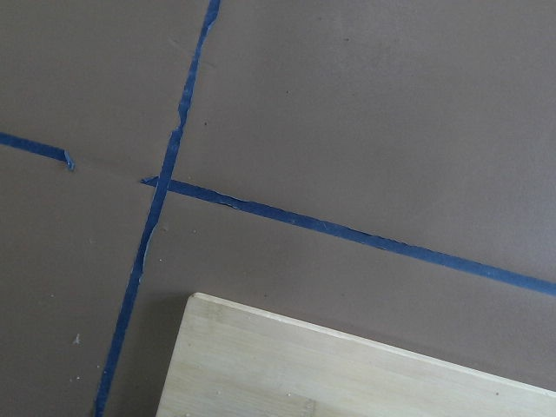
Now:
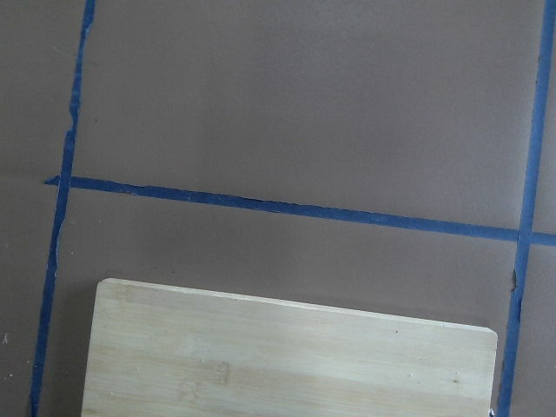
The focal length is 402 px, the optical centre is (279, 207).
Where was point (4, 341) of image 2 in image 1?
[76, 342]
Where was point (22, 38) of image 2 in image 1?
[137, 25]
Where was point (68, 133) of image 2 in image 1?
[173, 133]
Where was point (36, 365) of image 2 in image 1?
[106, 371]
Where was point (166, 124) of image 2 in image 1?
[279, 139]
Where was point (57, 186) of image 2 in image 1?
[155, 187]
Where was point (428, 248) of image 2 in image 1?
[537, 310]
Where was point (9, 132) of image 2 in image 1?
[110, 122]
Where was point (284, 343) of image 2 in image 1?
[377, 389]
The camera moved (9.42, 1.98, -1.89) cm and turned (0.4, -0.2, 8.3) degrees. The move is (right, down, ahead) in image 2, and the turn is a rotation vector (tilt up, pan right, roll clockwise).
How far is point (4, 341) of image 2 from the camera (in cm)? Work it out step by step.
Same point in image 1: (76, 342)
Lens distortion: small
Without the rotation = (76, 342) rotated by (-0.4, 0.2, -8.3) degrees = (99, 373)
Shift in x = 99 - 4 = 95 px
Pixels from centre = 99 - 279 = -180 px
Depth = (focal length * move right - pixels from centre * move ahead) / shift = (402 * 9.42 - (-180) * (-1.89)) / 95 = (3786.84 - 340.2) / 95 = 3446.64 / 95 = 36.3 cm
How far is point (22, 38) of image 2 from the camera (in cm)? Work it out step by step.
Same point in image 1: (137, 25)
Lens distortion: small
Without the rotation = (137, 25) rotated by (-0.4, 0.2, -8.3) degrees = (115, 51)
Shift in x = 115 - 22 = 93 px
Pixels from centre = 115 - 279 = -164 px
Depth = (focal length * move right - pixels from centre * move ahead) / shift = (402 * 9.42 - (-164) * (-1.89)) / 93 = (3786.84 - 309.96) / 93 = 3476.88 / 93 = 37.4 cm
